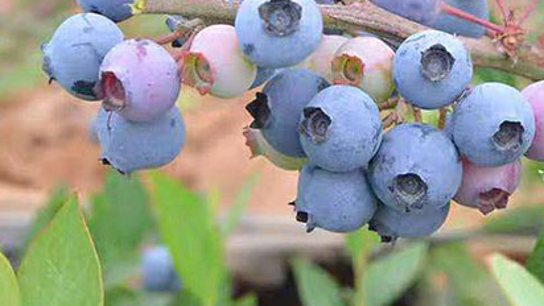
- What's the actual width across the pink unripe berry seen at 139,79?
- 1.4 centimeters
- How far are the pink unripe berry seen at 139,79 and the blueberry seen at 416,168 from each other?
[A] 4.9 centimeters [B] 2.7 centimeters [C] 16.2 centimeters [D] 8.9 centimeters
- [A] 4.9 centimeters
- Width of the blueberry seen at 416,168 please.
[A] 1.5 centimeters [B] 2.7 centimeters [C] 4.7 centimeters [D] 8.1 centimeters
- [A] 1.5 centimeters
